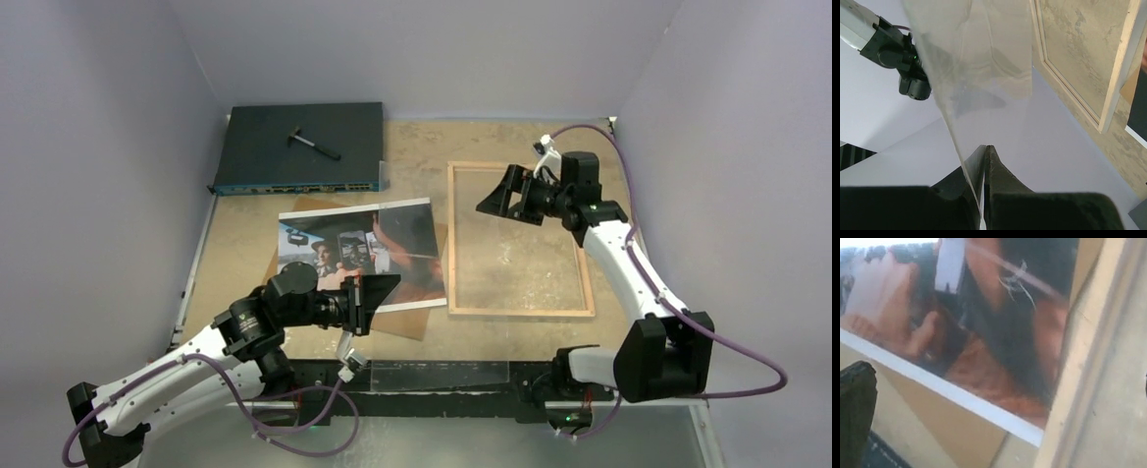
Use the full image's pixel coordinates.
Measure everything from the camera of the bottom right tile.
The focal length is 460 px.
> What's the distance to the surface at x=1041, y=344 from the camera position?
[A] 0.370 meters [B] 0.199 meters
A
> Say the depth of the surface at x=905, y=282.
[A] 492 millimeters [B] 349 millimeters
A
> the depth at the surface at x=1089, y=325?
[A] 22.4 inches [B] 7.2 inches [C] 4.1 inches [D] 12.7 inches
D
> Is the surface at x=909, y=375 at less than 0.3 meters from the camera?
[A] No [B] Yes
A
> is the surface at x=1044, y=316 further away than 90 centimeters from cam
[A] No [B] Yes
A
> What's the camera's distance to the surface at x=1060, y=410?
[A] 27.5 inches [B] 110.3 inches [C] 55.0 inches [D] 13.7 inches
D
